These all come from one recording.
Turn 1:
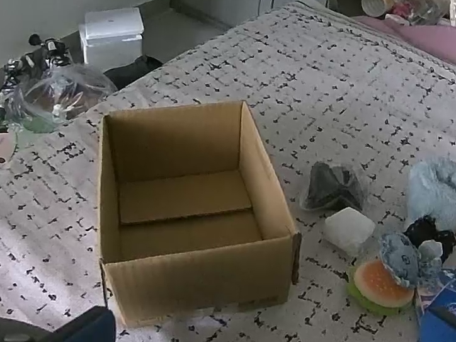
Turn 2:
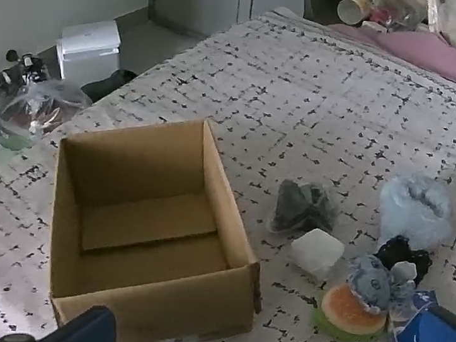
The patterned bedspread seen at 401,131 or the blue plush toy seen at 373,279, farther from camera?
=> the patterned bedspread
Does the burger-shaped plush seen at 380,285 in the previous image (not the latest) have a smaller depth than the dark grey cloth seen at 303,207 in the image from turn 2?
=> yes
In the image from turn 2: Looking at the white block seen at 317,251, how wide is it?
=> approximately 4.4 centimetres
